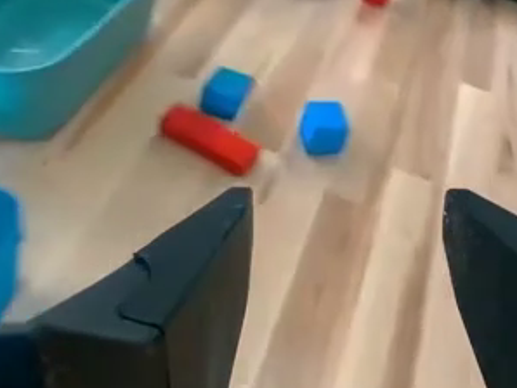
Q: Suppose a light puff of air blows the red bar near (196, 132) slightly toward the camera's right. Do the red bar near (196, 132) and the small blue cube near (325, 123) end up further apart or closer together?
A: closer together
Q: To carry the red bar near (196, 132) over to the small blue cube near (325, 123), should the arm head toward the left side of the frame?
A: no
